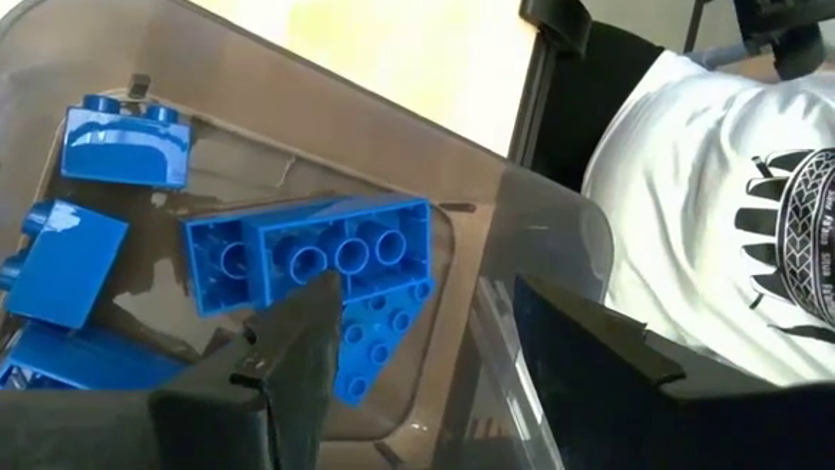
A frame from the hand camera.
Operator: Move the jaws to point at the blue block located at (121,148): how far each way?
(1) left by 8.3 cm, then up by 2.9 cm
(2) right by 8.3 cm, then down by 2.9 cm
(3) right by 8.3 cm, then up by 2.9 cm
(4) left by 8.3 cm, then down by 2.9 cm
Robot: (1)
Operator: In a straight line, how far is the blue brick located at (358,235) from the fingertips?
(1) 5.7 cm
(2) 27.6 cm
(3) 12.6 cm
Robot: (1)
Operator: The blue block located at (121,148): how far in front of the fingers, along the direction the hand points?
(1) 3.2 cm
(2) 5.8 cm
Robot: (1)
